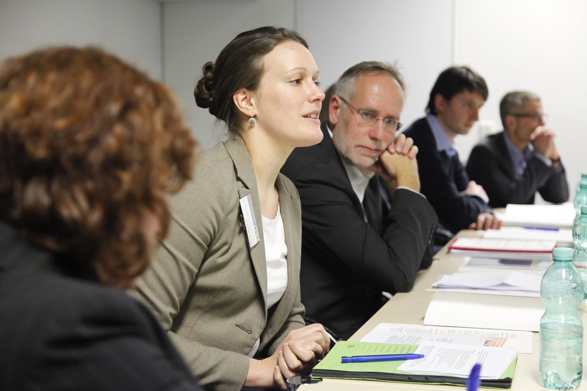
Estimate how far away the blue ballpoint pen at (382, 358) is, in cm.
309.7
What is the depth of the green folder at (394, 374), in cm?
305.6
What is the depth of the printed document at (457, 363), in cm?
307.8
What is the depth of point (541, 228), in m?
4.855
